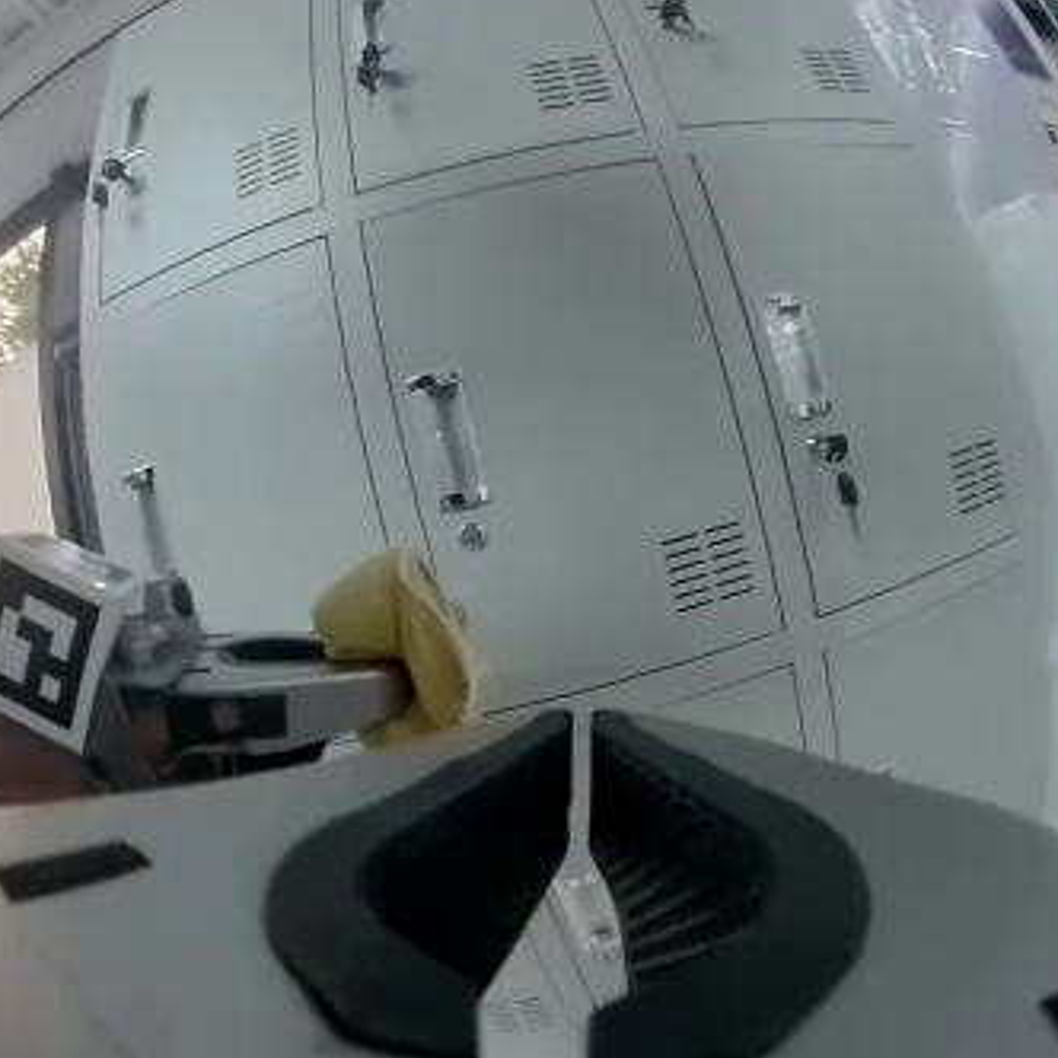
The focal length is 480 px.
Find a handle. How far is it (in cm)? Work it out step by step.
Location: (438, 396)
Endpoints: (430, 370), (464, 510)
Apparent span = sqrt((464 - 430)**2 + (510 - 370)**2) = 144 px
True span ~ 11.2 cm
Depth = focal length * true span / apparent span = 480 * 11.2 / 144 = 37.3 cm
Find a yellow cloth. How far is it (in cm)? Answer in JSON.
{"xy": [387, 610], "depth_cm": 20.8}
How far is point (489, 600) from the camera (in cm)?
36.3
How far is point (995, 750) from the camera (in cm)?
39.7
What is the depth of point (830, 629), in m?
0.381
